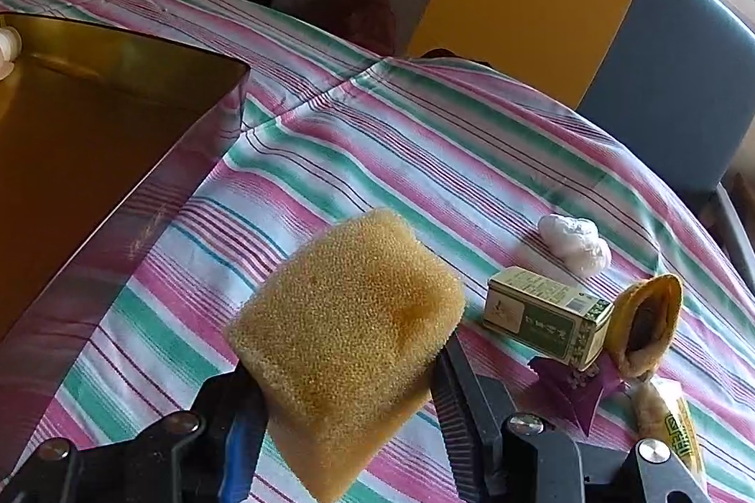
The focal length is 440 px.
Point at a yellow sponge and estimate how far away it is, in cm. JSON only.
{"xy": [340, 338], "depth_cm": 9.4}
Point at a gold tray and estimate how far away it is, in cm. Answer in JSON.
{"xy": [81, 157], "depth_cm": 24.6}
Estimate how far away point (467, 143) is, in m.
0.400
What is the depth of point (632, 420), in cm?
23.0
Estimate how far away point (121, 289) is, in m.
0.187
